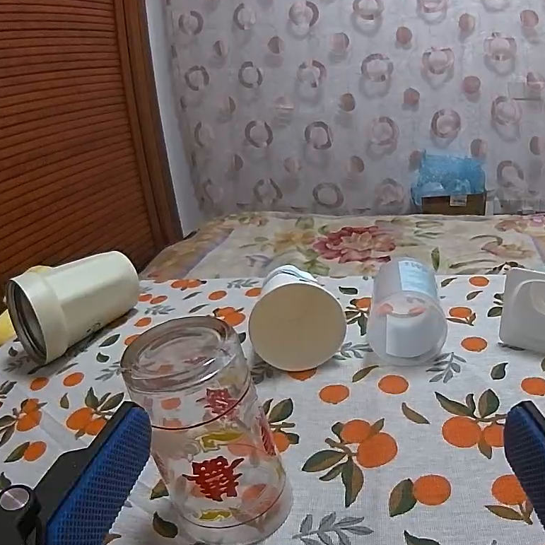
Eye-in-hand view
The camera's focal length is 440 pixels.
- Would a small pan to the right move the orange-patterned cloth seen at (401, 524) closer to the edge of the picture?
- No.
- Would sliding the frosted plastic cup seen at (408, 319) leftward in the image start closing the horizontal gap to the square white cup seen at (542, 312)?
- No.
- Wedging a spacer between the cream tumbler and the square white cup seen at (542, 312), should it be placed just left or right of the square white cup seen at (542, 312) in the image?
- Left.
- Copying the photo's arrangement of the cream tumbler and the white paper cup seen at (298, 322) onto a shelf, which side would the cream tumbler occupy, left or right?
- Left.
